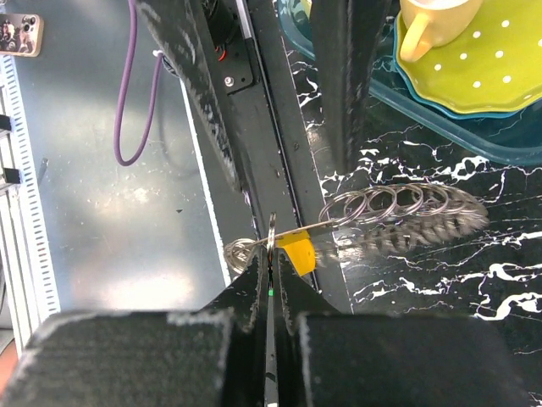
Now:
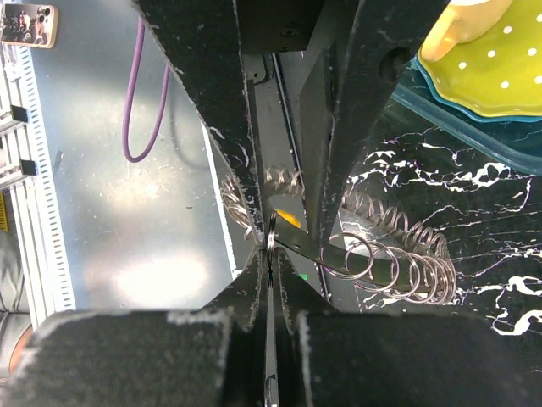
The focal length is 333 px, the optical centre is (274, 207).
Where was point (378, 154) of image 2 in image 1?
[363, 152]
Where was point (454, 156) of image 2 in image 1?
[433, 152]
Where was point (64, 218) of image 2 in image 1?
[50, 226]
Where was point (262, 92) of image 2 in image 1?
[250, 96]
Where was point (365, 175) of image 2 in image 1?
[351, 173]
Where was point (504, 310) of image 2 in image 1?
[486, 297]
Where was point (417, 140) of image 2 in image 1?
[398, 138]
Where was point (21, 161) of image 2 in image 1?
[4, 169]
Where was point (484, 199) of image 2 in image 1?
[463, 192]
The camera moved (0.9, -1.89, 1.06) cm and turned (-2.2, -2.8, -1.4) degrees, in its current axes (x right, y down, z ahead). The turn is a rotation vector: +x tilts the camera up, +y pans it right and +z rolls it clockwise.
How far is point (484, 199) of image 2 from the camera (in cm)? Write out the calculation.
Match in image 1: (463, 192)
Lens distortion: small
Corrected for the turn = (463, 192) rotated by (2.2, 2.8, 1.4) degrees = (486, 183)
Parallax in y = 183 − 199 = -16 px
Pixels from centre = 183 − 207 = -24 px
Depth = (focal length × move down − pixels from centre × move ahead) ÷ parallax = (333 × (-1.89) − (-24) × 1.06) ÷ (-16) = (-629.37 − (-25.44)) ÷ (-16) = -603.93 ÷ (-16) = 37.7 cm
